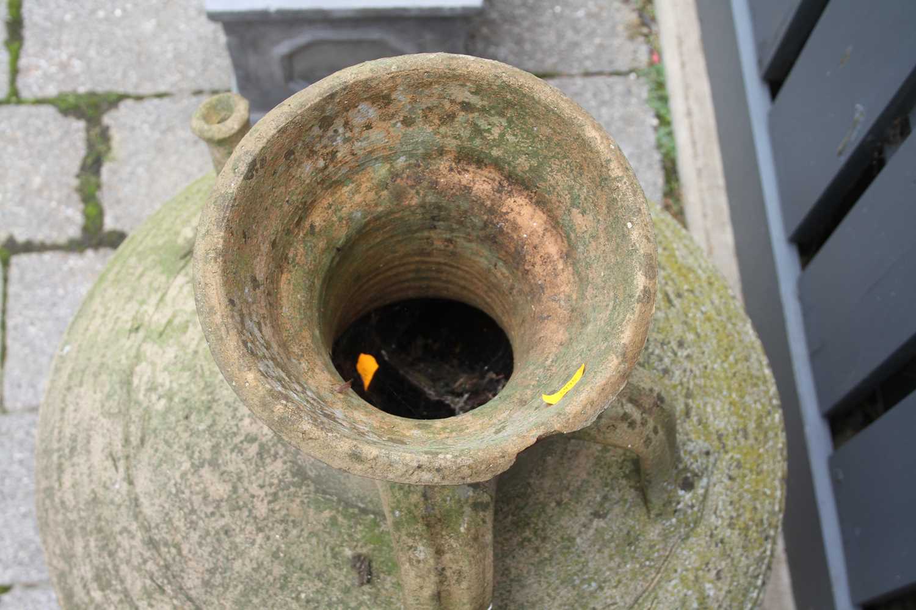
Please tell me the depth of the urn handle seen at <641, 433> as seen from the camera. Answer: The depth is 78.9 cm.
